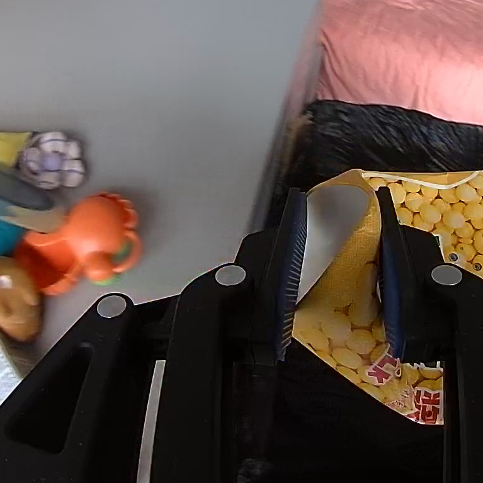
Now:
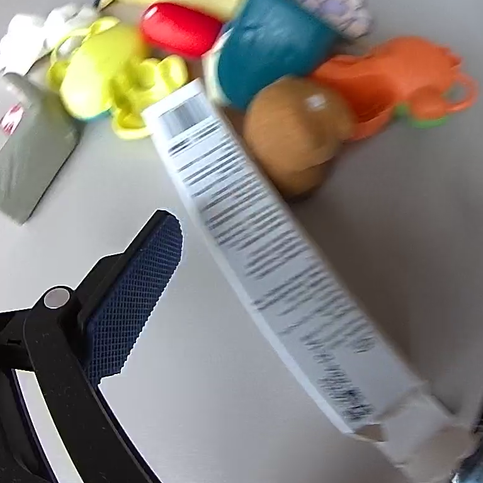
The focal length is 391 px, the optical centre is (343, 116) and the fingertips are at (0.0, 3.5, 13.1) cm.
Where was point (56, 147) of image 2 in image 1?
out of view
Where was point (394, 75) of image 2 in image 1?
[73, 241]
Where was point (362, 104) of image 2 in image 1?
[56, 266]
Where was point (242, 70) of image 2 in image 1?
out of view
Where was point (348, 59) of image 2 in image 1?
[42, 230]
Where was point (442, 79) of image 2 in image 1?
[109, 241]
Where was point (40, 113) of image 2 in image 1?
out of view
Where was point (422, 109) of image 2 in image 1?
[90, 273]
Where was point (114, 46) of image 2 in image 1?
out of view
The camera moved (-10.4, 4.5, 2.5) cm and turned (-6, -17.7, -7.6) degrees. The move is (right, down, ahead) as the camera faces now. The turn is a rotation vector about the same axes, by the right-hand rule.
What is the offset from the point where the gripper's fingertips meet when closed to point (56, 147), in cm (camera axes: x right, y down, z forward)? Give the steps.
In image 1: out of view, so can't triangulate
Depth ≈ 14.6 cm
Right of the camera ≈ -13.4 cm
Down from the camera ≈ 1.4 cm
Offset = (right, down, depth) − fingertips = (-13.4, 1.4, 14.6) − (0.0, 3.5, 13.1) = (-13.4, -2.1, 1.5) cm
Would the fingertips close on that exact spot? no
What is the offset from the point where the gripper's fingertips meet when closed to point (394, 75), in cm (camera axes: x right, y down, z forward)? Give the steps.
In image 1: (73, 241)
Lens distortion: too large to triangulate
Depth ≈ 15.8 cm
Right of the camera = (x − centre x) × depth / focal length = (394 − 343) × 15.8 / 391 = 2.1 cm
Down from the camera = (y − centre y) × depth / focal length = (75 − 116) × 15.8 / 391 = -1.7 cm
Offset = (right, down, depth) − fingertips = (2.1, -1.7, 15.8) − (0.0, 3.5, 13.1) = (2.1, -5.2, 2.7) cm
Would the fingertips close on that exact spot? no
